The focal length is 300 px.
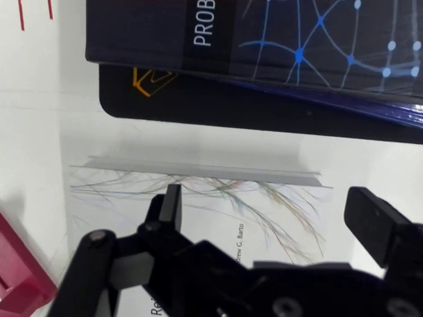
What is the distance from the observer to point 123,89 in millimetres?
292

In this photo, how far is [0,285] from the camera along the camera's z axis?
1.155 ft

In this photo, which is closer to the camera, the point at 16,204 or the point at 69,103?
the point at 69,103

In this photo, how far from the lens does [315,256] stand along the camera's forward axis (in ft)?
0.901

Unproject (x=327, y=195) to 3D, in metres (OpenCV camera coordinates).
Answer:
(0.099, 0.031, 0.261)

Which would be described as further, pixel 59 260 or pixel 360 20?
pixel 59 260

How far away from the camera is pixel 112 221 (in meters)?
0.290

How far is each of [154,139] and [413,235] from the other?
236mm

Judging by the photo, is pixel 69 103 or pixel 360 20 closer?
pixel 360 20

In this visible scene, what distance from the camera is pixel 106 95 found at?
0.295 meters

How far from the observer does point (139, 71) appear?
0.938 ft

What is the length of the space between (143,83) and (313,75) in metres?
0.163

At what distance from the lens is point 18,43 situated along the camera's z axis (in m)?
0.293

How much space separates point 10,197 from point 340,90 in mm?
348

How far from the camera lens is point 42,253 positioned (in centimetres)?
34.5

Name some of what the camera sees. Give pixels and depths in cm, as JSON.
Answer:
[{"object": "white paperback", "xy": [212, 224], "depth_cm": 27.7}]

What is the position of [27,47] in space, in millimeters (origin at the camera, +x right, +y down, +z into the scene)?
(-182, -110, 293)

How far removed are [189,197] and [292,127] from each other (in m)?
0.117
